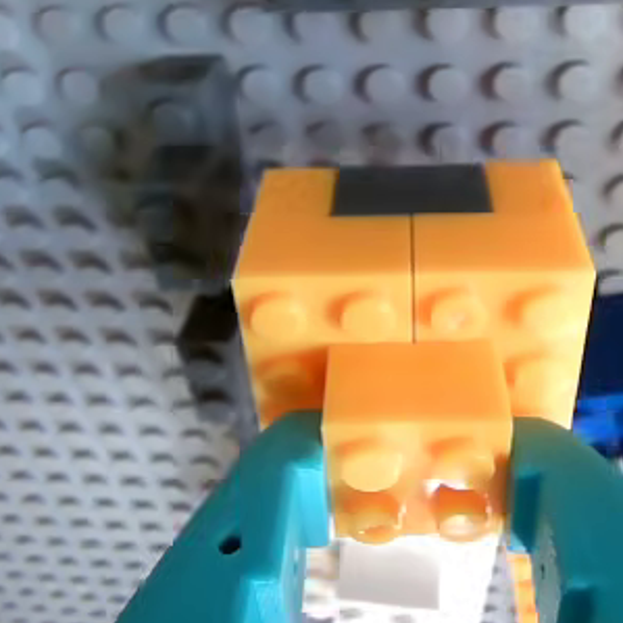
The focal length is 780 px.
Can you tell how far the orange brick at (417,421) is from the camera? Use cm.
It's 6.9 cm away.
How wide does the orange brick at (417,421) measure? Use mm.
Close to 17 mm.
